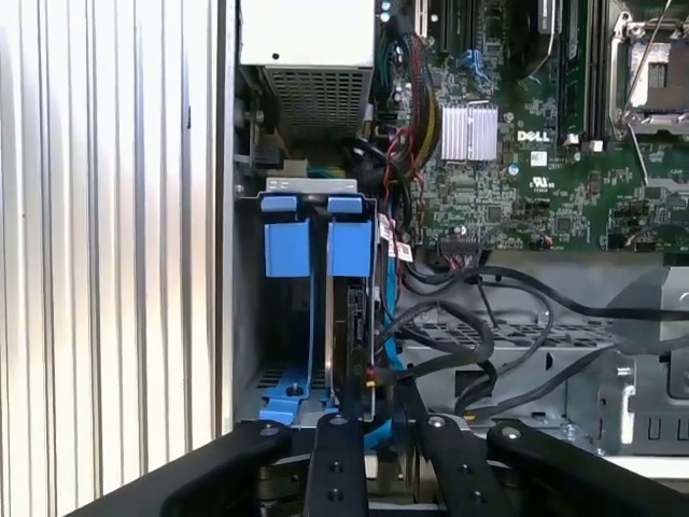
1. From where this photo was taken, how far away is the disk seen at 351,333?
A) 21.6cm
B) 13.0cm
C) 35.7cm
A
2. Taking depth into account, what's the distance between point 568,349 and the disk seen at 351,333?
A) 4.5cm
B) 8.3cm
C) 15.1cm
C
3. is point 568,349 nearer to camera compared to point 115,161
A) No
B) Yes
B
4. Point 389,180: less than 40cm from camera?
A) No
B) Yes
B
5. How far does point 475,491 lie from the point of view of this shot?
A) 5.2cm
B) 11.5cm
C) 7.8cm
C
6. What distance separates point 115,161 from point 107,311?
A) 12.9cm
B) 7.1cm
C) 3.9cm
A
